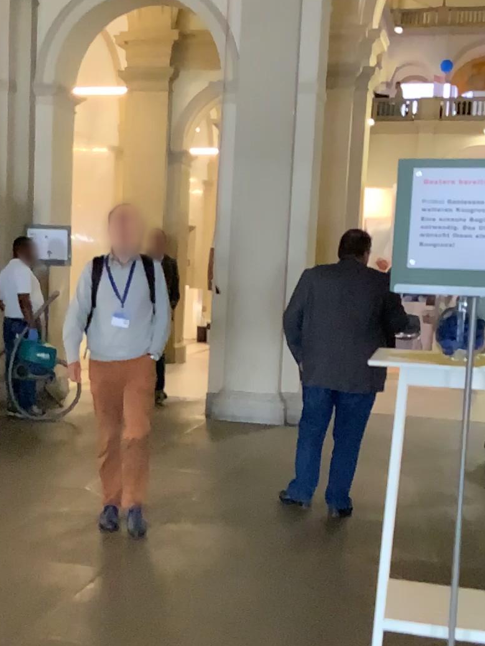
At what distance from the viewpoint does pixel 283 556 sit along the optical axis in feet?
16.2

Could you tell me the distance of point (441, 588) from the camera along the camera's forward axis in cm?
371

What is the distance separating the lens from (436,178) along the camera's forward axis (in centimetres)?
301

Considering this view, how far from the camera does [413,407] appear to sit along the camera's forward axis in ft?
10.7

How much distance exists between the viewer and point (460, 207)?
3.00 metres

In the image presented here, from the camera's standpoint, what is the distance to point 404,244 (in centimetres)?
306

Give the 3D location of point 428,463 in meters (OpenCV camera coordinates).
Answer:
(0.64, 0.48, 3.43)

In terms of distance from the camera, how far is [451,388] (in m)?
3.16

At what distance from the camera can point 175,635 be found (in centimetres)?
383

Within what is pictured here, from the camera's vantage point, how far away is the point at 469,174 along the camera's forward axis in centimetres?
297
